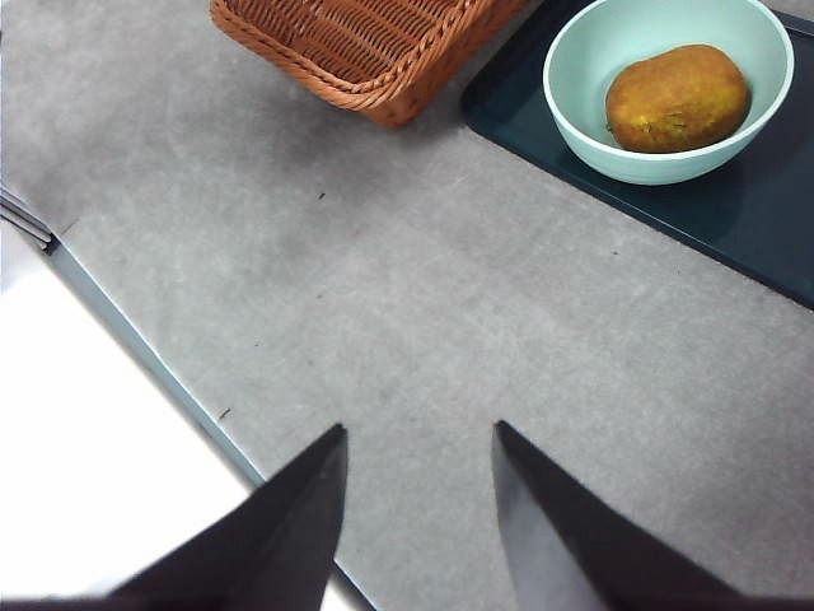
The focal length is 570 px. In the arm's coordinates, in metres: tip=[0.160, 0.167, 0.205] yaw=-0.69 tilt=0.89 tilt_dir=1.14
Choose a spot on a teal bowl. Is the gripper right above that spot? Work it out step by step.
Teal bowl: pixel (598, 57)
Spot straight below the gripper: (528, 534)
Error right in the picture: about 0.067 m
Error up in the picture: about 0.259 m
Picture right, in the arm's axes = (cos(yaw), sin(yaw)) = (cos(-0.69), sin(-0.69)) = (0.771, -0.637)
Picture up, in the arm's axes = (-sin(yaw), cos(yaw)) = (0.637, 0.771)
Move = error right * picture right + error up * picture up = 0.067 * (0.771, -0.637) + 0.259 * (0.637, 0.771) = (0.217, 0.157) m
Goal = tip + move = (0.160, 0.167) + (0.217, 0.157) = (0.377, 0.324) m
Length of the move = sqrt(0.217^2 + 0.157^2) = 0.268 m
Lined up (within 0.02 m)? 0.268 >= 0.02, so no
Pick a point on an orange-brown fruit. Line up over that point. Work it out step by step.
Orange-brown fruit: pixel (677, 97)
Spot straight below the gripper: (528, 534)
Error right in the picture: about 0.100 m
Error up in the picture: about 0.203 m
Picture right, in the arm's axes = (cos(yaw), sin(yaw)) = (cos(-0.69), sin(-0.69)) = (0.771, -0.637)
Picture up, in the arm's axes = (-sin(yaw), cos(yaw)) = (0.637, 0.771)
Move = error right * picture right + error up * picture up = 0.100 * (0.771, -0.637) + 0.203 * (0.637, 0.771) = (0.206, 0.093) m
Goal = tip + move = (0.160, 0.167) + (0.206, 0.093) = (0.366, 0.260) m
Length of the move = sqrt(0.206^2 + 0.093^2) = 0.226 m
Already lined up (within 0.02 m)? 0.226 >= 0.02, so no
